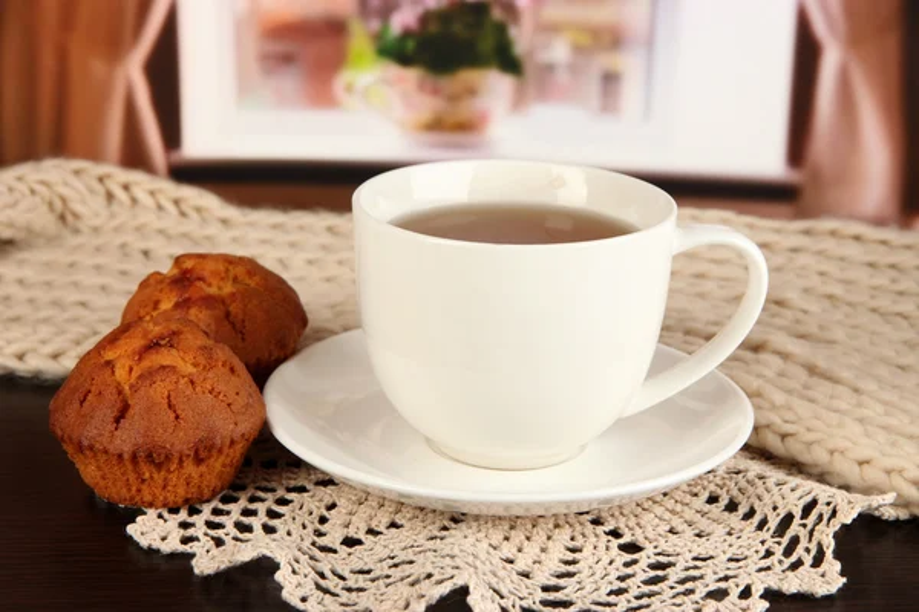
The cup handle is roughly 32 millimeters across.
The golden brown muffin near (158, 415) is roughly 61 millimeters across.
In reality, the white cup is 86 millimeters wide.
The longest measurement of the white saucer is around 137 millimeters.
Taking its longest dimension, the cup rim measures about 94 millimeters.
